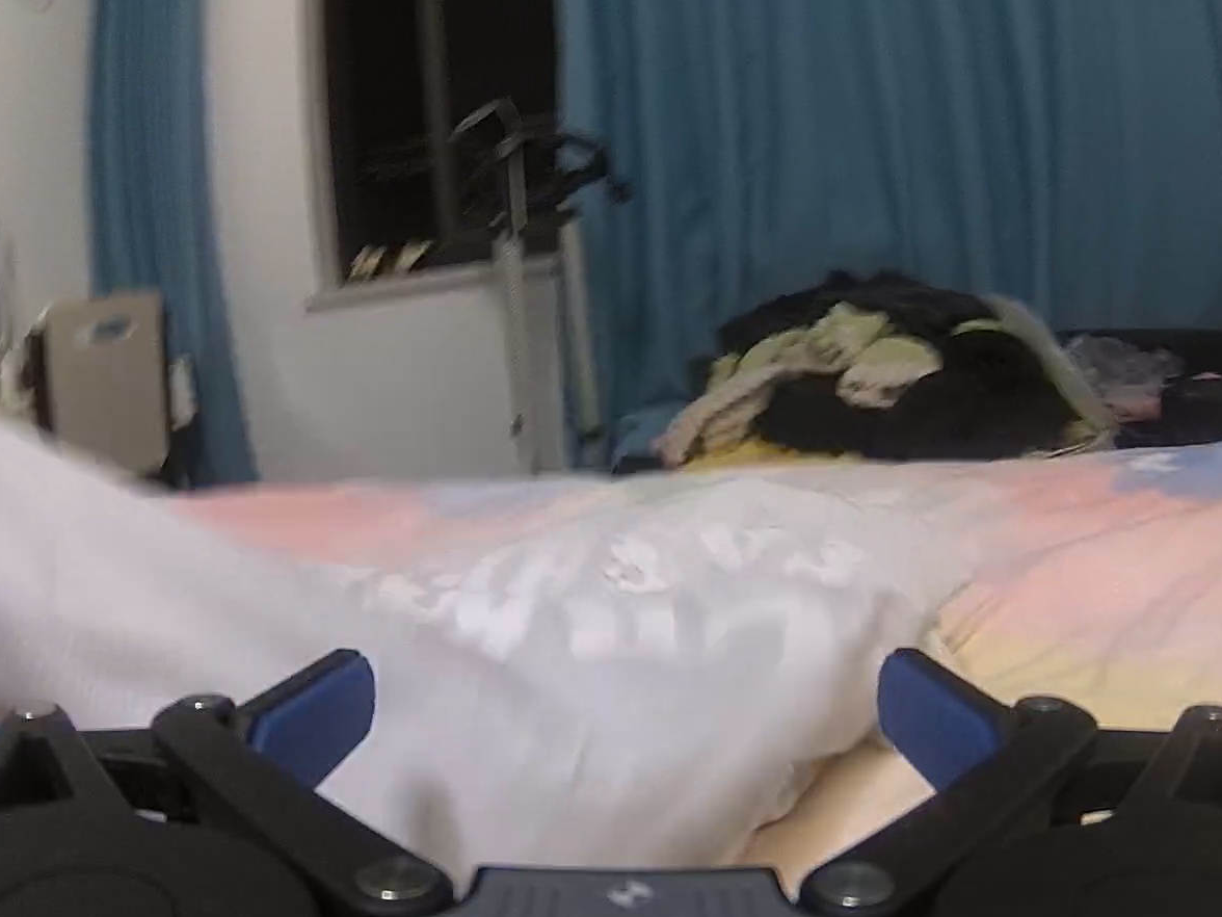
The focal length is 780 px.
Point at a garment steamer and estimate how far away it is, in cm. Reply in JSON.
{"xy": [508, 158], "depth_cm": 130.0}
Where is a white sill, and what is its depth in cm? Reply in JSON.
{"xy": [468, 276], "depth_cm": 173.3}
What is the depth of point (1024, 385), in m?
1.14
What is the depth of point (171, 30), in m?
1.56
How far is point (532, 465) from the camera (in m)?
1.51
